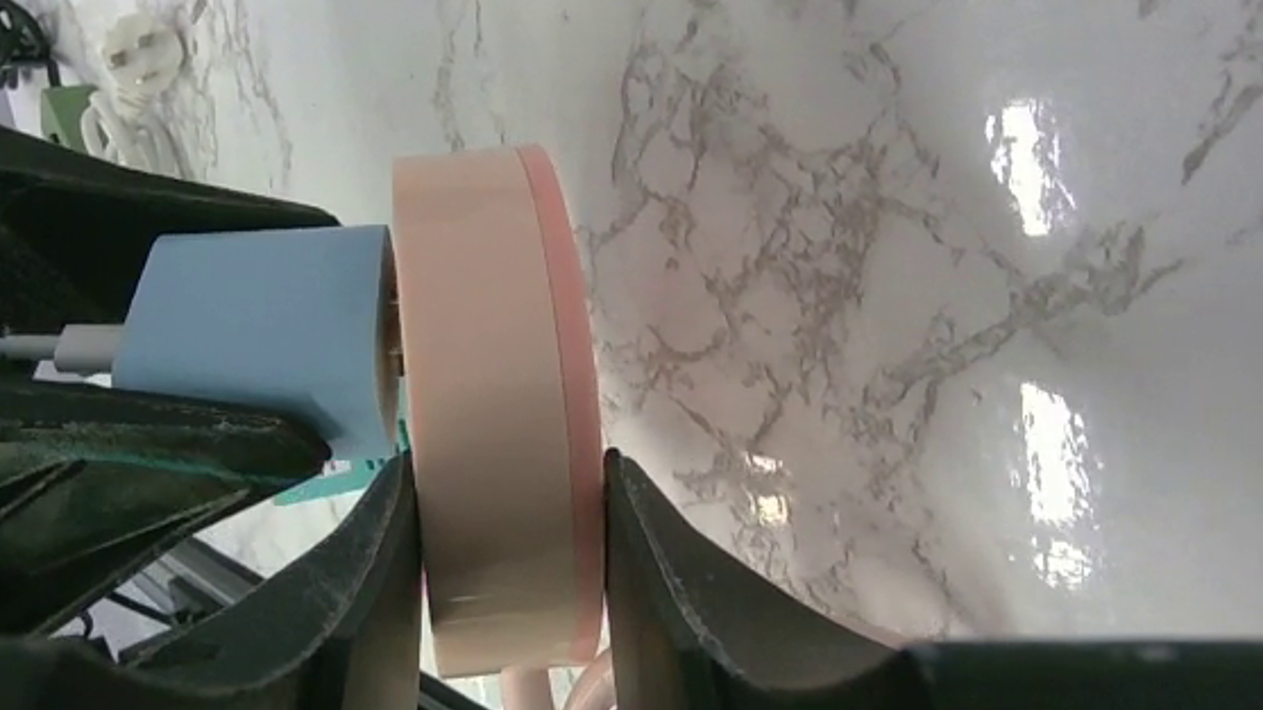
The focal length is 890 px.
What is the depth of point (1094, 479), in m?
0.148
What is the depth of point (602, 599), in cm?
13.8
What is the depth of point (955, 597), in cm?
17.4
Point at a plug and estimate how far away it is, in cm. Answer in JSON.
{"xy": [255, 341], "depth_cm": 14.2}
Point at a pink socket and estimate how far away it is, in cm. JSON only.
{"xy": [490, 420], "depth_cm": 12.6}
